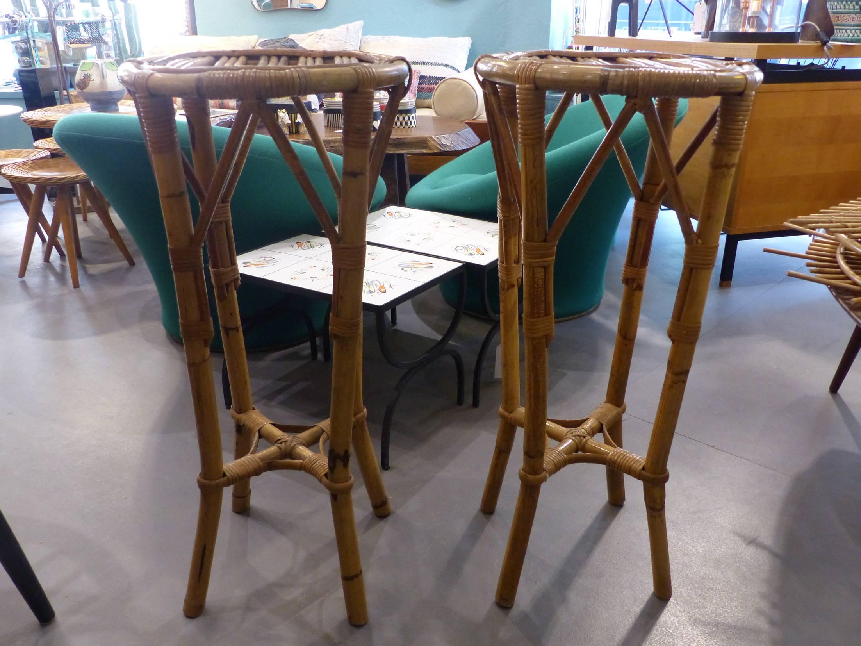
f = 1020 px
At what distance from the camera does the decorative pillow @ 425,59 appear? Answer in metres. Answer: I'd say 4.001 metres.
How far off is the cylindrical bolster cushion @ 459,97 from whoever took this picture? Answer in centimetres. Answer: Approximately 353.1 centimetres.
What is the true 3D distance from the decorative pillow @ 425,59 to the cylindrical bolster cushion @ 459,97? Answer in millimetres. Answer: I'd say 549 millimetres.
